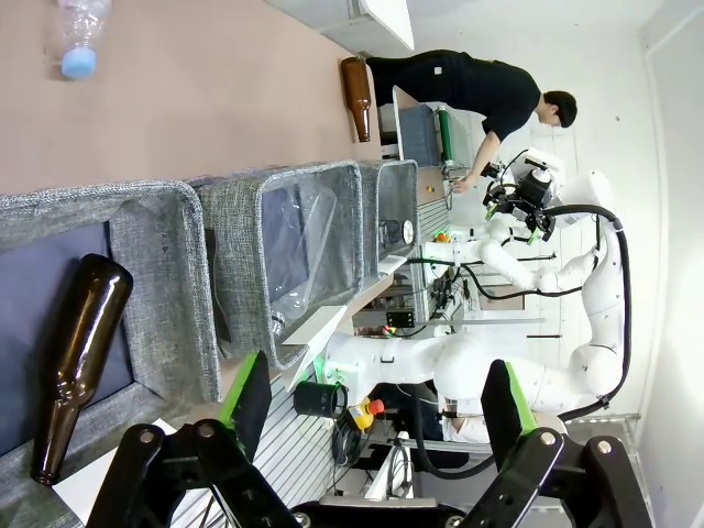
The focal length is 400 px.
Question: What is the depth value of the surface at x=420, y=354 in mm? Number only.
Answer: 921

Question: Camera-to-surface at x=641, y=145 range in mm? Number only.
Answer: 2656

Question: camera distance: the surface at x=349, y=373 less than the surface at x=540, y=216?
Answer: No

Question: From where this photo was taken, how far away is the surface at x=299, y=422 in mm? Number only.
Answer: 894

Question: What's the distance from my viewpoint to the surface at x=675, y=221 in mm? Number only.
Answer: 2581

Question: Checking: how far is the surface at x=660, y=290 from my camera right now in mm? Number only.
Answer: 2843

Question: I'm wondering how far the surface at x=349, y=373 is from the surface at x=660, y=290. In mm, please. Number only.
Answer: 3371

